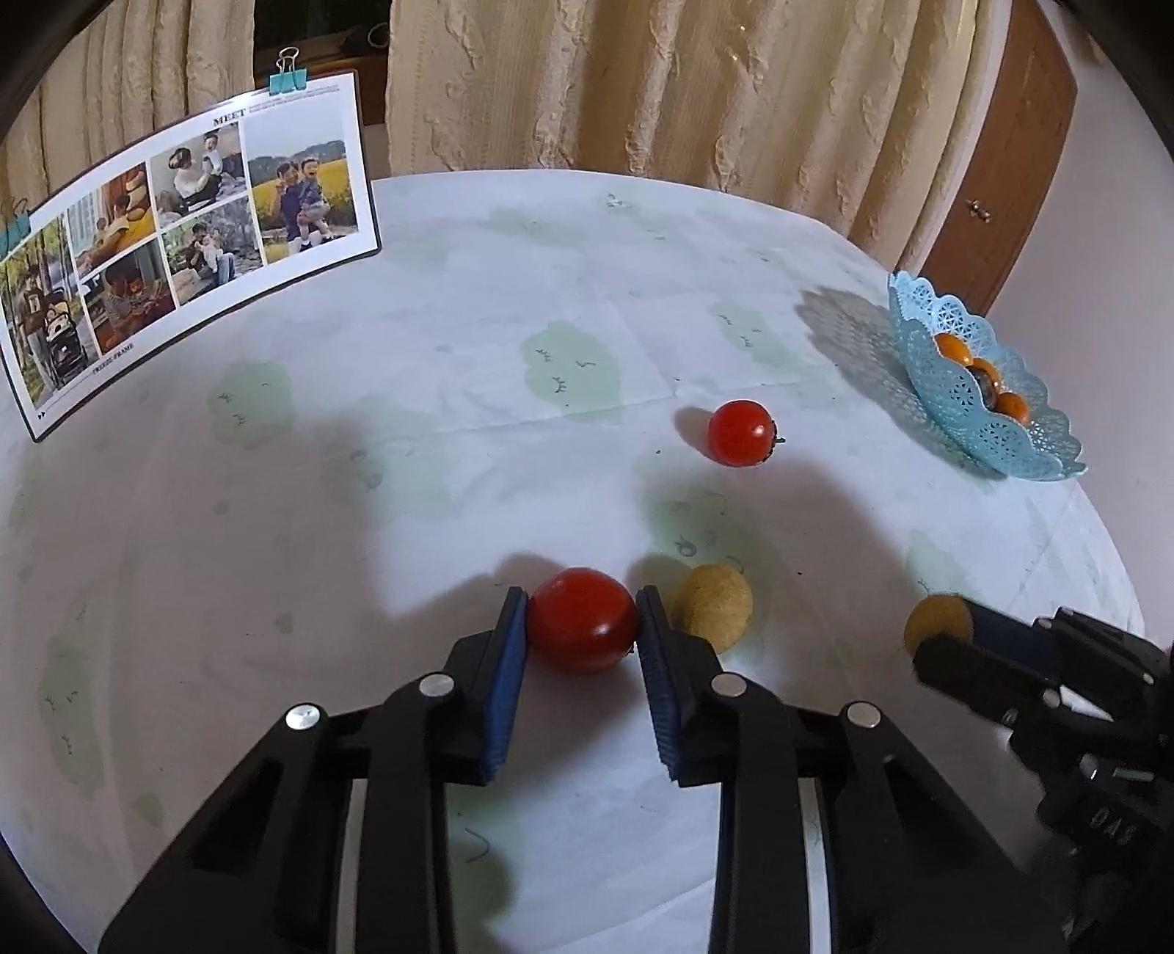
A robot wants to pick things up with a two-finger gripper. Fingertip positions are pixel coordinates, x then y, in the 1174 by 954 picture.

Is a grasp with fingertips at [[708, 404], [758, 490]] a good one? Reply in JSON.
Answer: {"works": true}

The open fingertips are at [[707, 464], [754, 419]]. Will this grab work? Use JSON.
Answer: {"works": true}

